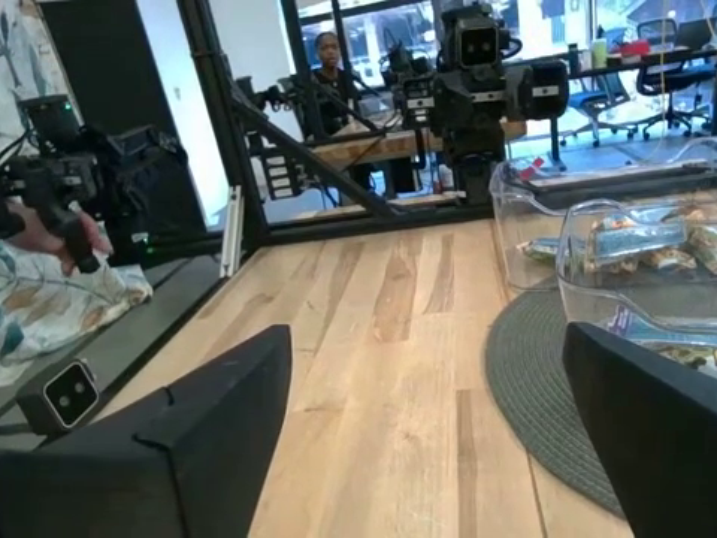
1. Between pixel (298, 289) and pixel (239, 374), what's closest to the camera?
Pixel (239, 374)
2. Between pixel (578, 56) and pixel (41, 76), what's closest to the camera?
Pixel (41, 76)
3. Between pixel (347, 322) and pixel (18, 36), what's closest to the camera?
Pixel (347, 322)
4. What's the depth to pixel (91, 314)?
2.95 m
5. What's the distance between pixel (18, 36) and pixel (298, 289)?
2.93 m
